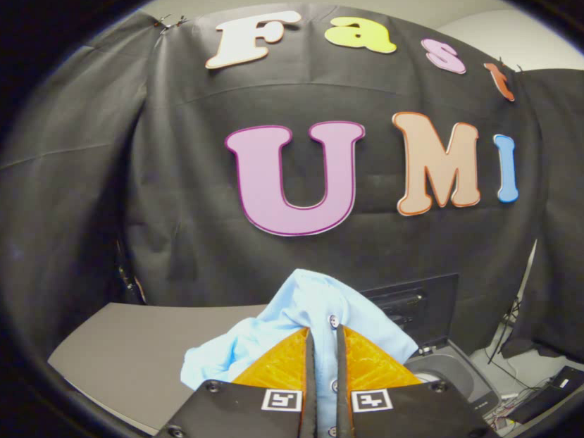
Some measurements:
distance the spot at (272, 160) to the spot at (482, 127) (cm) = 66.4
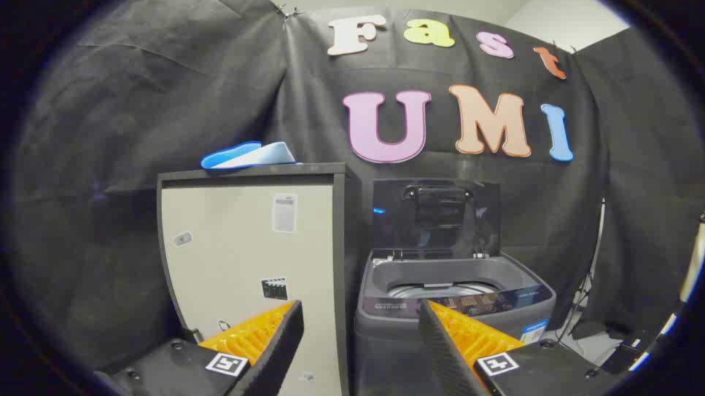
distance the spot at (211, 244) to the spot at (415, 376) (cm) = 45.8
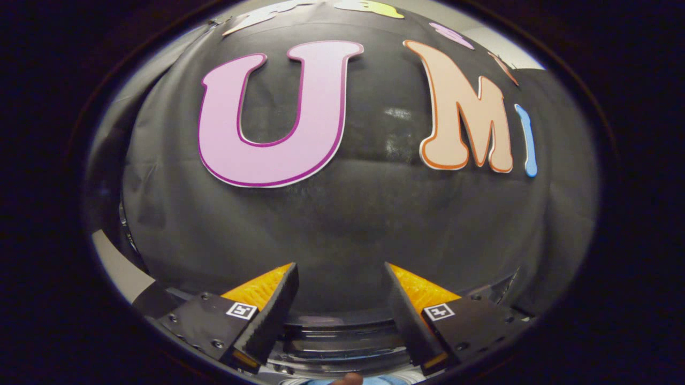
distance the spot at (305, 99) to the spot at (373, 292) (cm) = 42.7
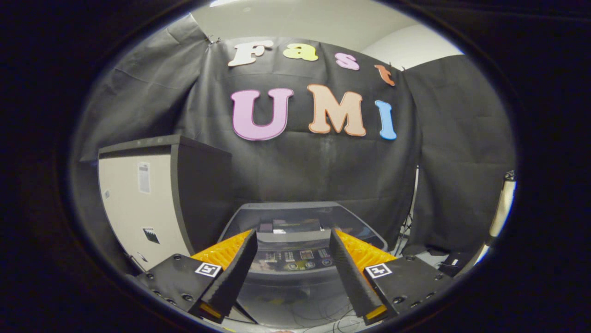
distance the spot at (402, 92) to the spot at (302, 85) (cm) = 85.3
